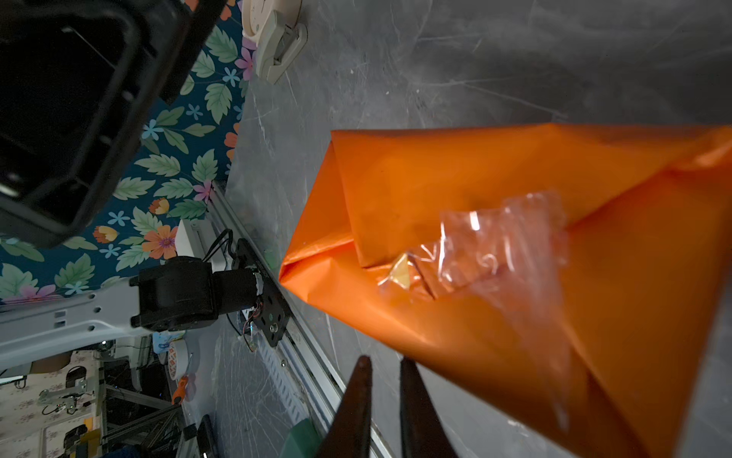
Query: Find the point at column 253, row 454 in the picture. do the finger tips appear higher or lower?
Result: Higher.
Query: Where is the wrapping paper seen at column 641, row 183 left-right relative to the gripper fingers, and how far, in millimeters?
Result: 57 millimeters to the right.
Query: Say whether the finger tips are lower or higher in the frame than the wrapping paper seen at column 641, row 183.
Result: Lower.
